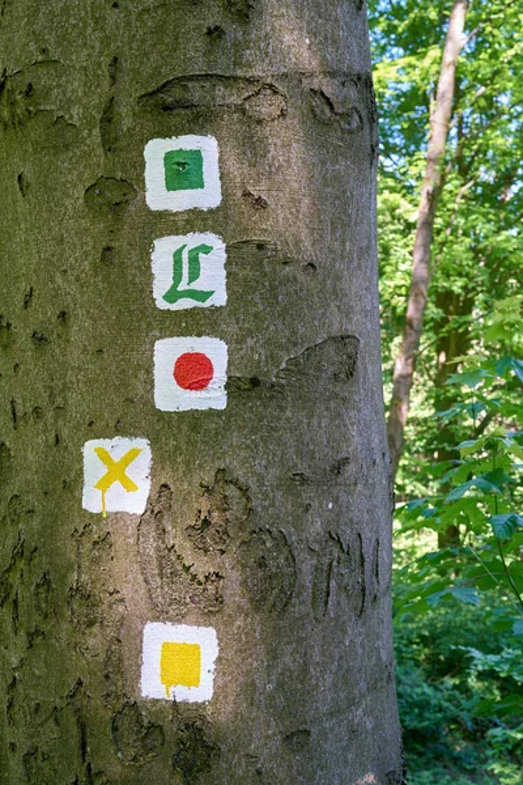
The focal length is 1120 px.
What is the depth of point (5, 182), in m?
1.68
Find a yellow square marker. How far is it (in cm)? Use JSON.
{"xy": [179, 666], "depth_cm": 150.4}
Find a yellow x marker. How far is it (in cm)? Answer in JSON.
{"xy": [115, 472], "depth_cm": 154.8}
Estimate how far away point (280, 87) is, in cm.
157.2
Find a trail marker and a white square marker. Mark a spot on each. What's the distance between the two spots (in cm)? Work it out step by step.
Trail marker: pixel (117, 475), depth ≈ 154.7 cm
White square marker: pixel (188, 271), depth ≈ 153.7 cm
Gap across the image ≈ 29.7 cm
Depth gap = 154.7 - 153.7 = 1.0 cm
Straight-line distance = √(gap across the image² + depth gap²) = √(29.7² + 1.0²) = 29.7 cm
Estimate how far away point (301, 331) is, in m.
1.57
